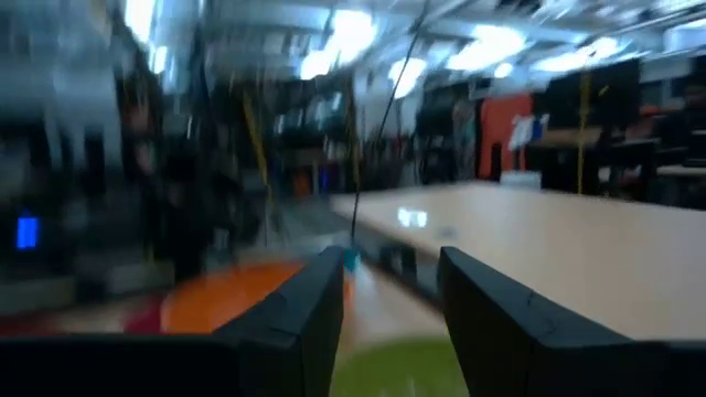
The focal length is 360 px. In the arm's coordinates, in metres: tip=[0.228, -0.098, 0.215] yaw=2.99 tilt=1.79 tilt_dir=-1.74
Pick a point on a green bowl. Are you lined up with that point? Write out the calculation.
Green bowl: pixel (408, 367)
Where the gripper would land, going straight down: below the image
Offset right in the image: about 0.028 m
Offset up in the image: about 0.218 m
Image right, in the arm's axes = (cos(yaw), sin(yaw)) = (cos(2.99), sin(2.99)) = (-0.989, 0.151)
Image up, in the arm's axes = (-sin(yaw), cos(yaw)) = (-0.151, -0.989)
Move = offset right * image right + offset up * image up = 0.028 * (-0.989, 0.151) + 0.218 * (-0.151, -0.989) = (-0.061, -0.211) m
Target = tip + move = (0.228, -0.098) + (-0.061, -0.211) = (0.167, -0.309) m
Length of the move = sqrt((-0.061)^2 + (-0.211)^2) = 0.220 m
Lined up (within 0.02 m)? 0.220 >= 0.02, so no
